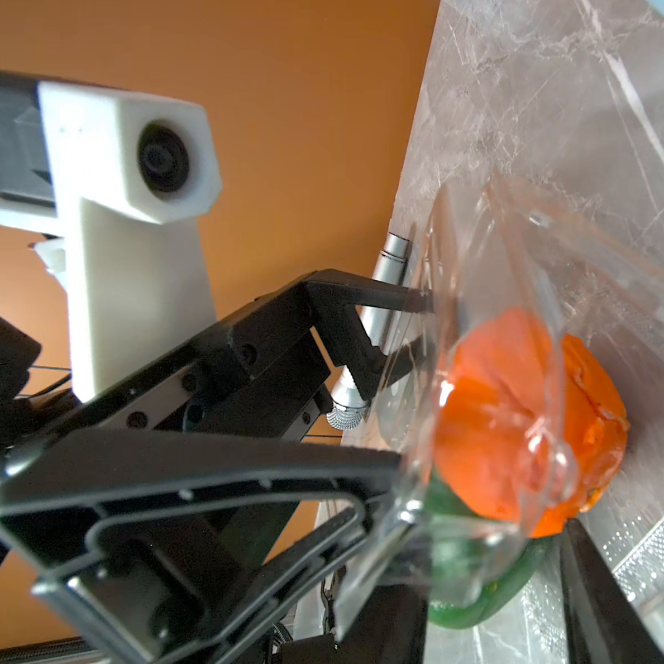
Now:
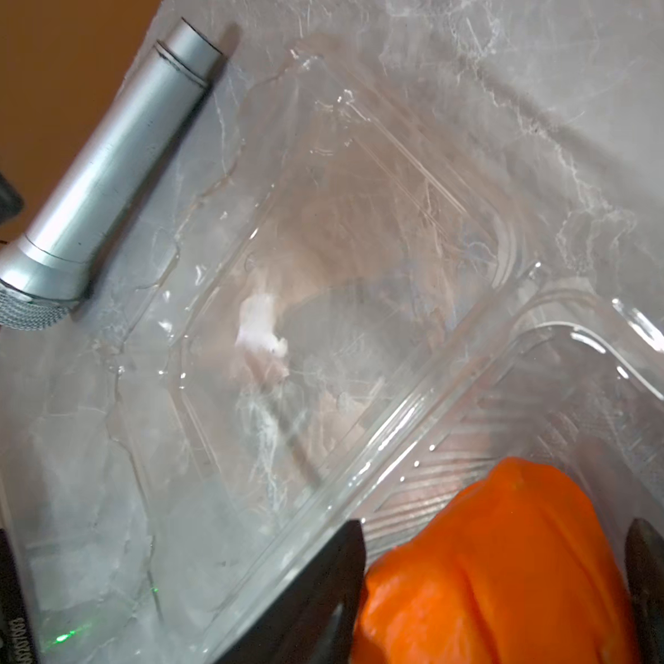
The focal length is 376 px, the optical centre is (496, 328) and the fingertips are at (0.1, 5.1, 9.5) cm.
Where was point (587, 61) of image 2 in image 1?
[560, 124]
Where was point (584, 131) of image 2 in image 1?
[565, 164]
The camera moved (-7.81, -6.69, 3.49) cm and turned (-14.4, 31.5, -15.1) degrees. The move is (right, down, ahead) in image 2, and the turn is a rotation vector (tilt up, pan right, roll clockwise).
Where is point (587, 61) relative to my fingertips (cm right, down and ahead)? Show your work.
In image 1: (560, 124)
Lens distortion: small
Corrected for the turn = (560, 124) rotated by (14.4, -31.5, 15.1) degrees = (419, -27)
Shift in x = 419 − 587 = -168 px
Pixels from centre = 419 − 496 = -77 px
Depth = (focal length × move right − pixels from centre × move ahead) / shift = (376 × (-7.81) − (-77) × 3.49) / (-168) = (-2936.56 − (-268.73)) / (-168) = -2667.83 / (-168) = 15.9 cm
Right of the camera ≈ 3.9 cm
Down from the camera ≈ -10.6 cm
From the fingertips = (right, down, depth) − fingertips = (3.9, -10.6, 15.9) − (0.1, 5.1, 9.5) = (3.8, -15.7, 6.4) cm
Would closing now pinch that exact spot? no
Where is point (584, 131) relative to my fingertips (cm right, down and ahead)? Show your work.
In image 1: (565, 164)
Lens distortion: small
Corrected for the turn = (565, 164) rotated by (14.4, -31.5, 15.1) degrees = (411, 28)
Shift in x = 411 − 584 = -173 px
Pixels from centre = 411 − 496 = -85 px
Depth = (focal length × move right − pixels from centre × move ahead) / shift = (376 × (-7.81) − (-85) × 3.49) / (-173) = (-2936.56 − (-296.65)) / (-173) = -2639.91 / (-173) = 15.3 cm
Right of the camera ≈ 3.6 cm
Down from the camera ≈ -7.5 cm
From the fingertips = (right, down, depth) − fingertips = (3.6, -7.5, 15.3) − (0.1, 5.1, 9.5) = (3.5, -12.6, 5.8) cm
Would closing now pinch that exact spot? no
